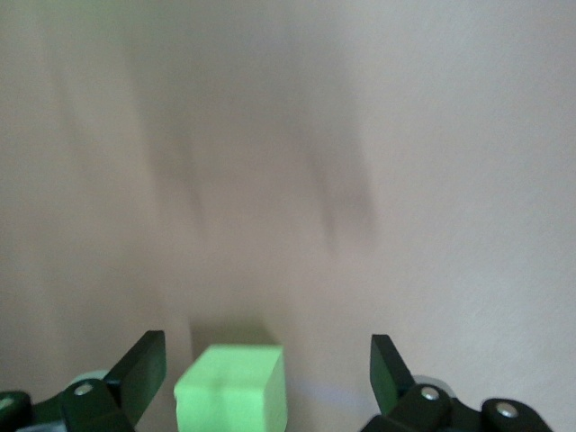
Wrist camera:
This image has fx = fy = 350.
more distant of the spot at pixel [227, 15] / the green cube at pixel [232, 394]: the spot at pixel [227, 15]
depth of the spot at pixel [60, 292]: 31.2 cm
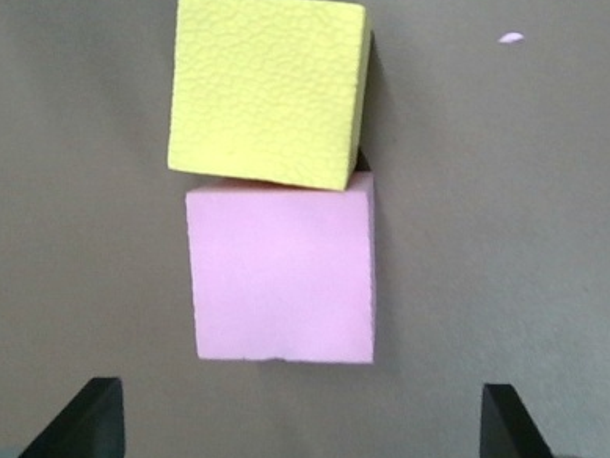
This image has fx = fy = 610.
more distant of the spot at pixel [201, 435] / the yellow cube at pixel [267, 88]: the spot at pixel [201, 435]
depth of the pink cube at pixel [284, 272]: 21.1 cm
